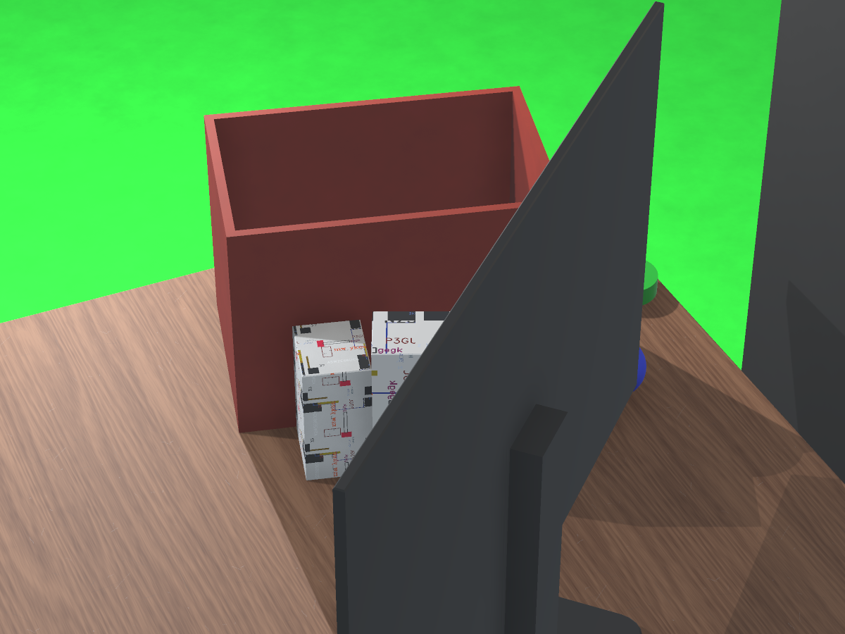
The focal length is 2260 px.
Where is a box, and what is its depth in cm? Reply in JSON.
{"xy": [331, 395], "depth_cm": 197.3}
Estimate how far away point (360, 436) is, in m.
2.006
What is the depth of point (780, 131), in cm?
249.7
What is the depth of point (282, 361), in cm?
203.9
